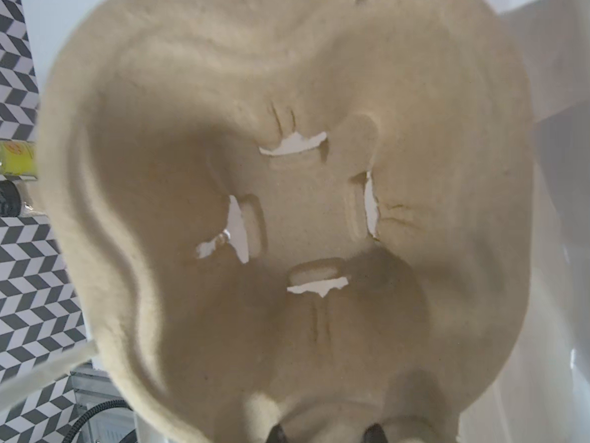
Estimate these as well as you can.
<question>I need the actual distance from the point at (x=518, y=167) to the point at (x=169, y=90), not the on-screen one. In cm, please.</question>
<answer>The distance separating the point at (x=518, y=167) and the point at (x=169, y=90) is roughly 7.2 cm.</answer>
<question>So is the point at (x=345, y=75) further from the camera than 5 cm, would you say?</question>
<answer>Yes.</answer>
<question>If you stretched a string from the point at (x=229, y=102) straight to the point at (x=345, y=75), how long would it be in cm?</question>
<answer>The point at (x=229, y=102) and the point at (x=345, y=75) are 2.6 cm apart.</answer>
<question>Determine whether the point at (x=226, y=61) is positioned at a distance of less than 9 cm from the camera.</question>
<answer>Yes.</answer>
